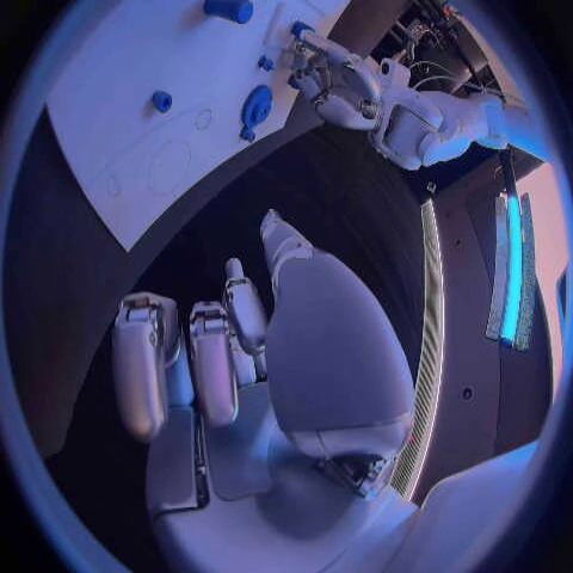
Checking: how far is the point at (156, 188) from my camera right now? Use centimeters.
15.1 centimeters
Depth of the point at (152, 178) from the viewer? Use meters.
0.134 meters
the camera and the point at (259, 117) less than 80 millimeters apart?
No
